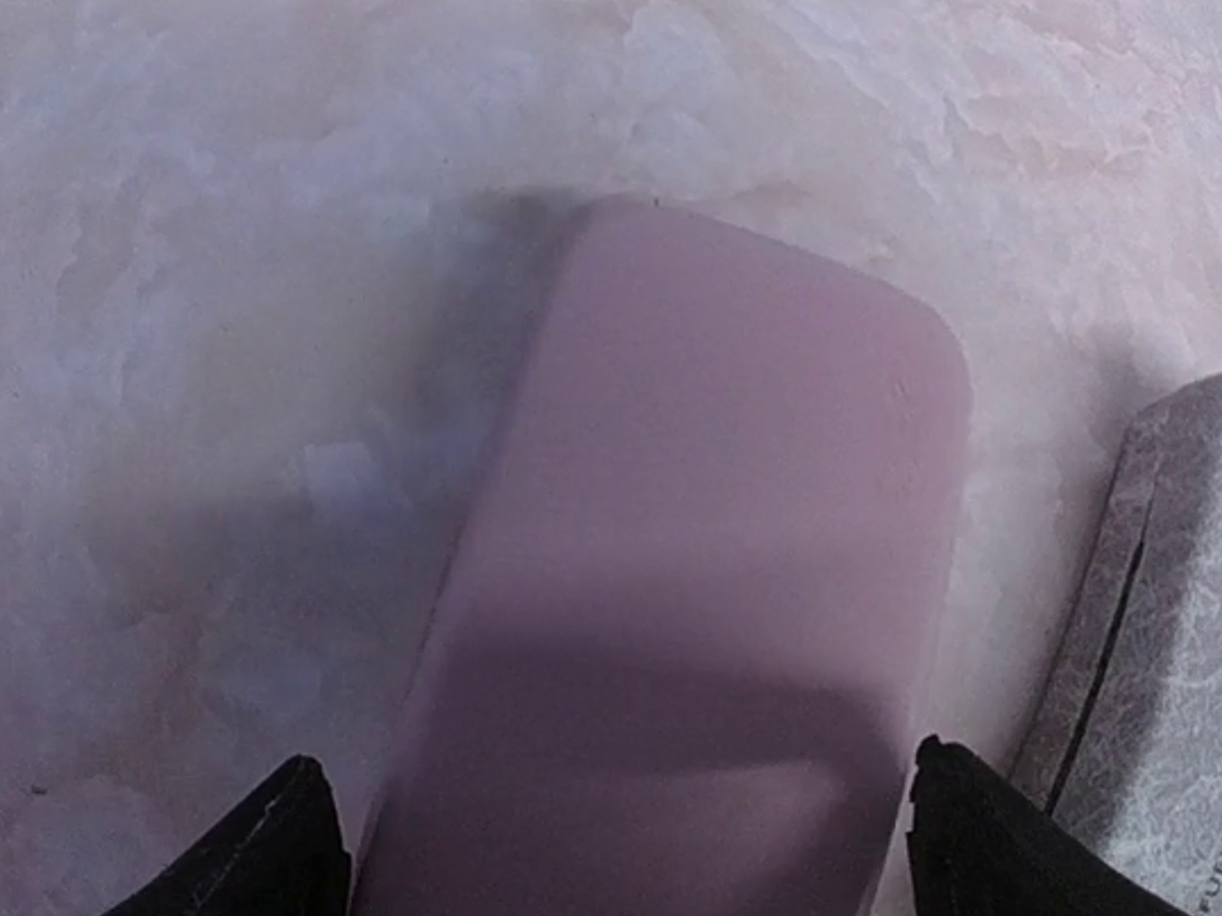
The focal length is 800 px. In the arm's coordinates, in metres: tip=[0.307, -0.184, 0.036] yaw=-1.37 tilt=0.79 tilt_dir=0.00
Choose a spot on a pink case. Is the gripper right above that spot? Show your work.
Pink case: at (706, 540)
Where the gripper would land: (626, 798)
Error right in the image: about 0.009 m
Error up in the image: about 0.033 m
Image right, in the arm's axes = (cos(yaw), sin(yaw)) = (cos(-1.37), sin(-1.37)) = (0.199, -0.980)
Image up, in the arm's axes = (-sin(yaw), cos(yaw)) = (0.980, 0.199)
Move = error right * image right + error up * image up = 0.009 * (0.199, -0.980) + 0.033 * (0.980, 0.199) = (0.034, -0.002) m
Goal = tip + move = (0.307, -0.184) + (0.034, -0.002) = (0.341, -0.186) m
Length of the move = sqrt(0.034^2 + (-0.002)^2) = 0.034 m
Lined up (within 0.02 m)? 0.034 >= 0.02, so no
